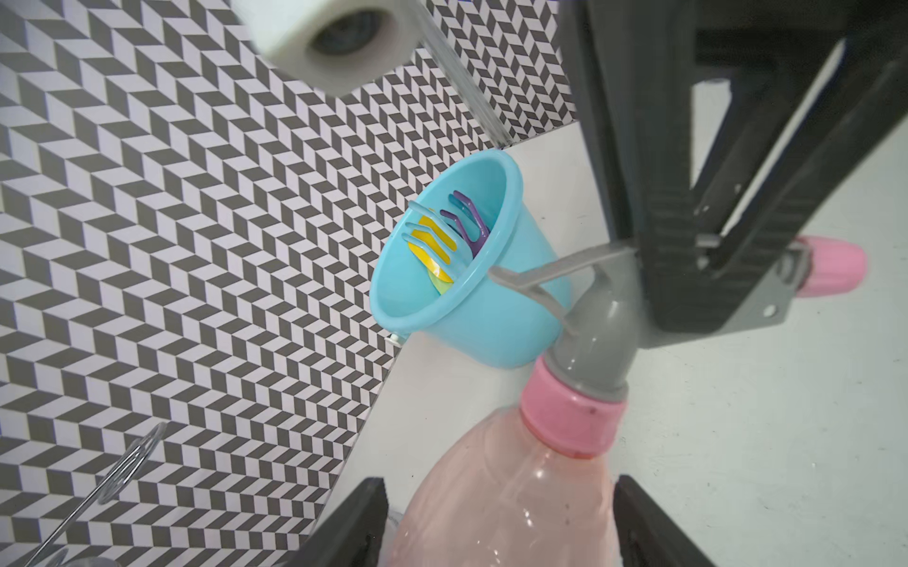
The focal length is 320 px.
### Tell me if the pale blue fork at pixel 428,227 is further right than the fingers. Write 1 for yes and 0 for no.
0

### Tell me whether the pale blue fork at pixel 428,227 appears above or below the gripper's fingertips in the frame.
The pale blue fork at pixel 428,227 appears above the gripper's fingertips in the frame.

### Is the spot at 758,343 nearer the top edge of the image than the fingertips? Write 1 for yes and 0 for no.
1.

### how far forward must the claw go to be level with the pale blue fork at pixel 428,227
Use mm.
Something like 356 millimeters.

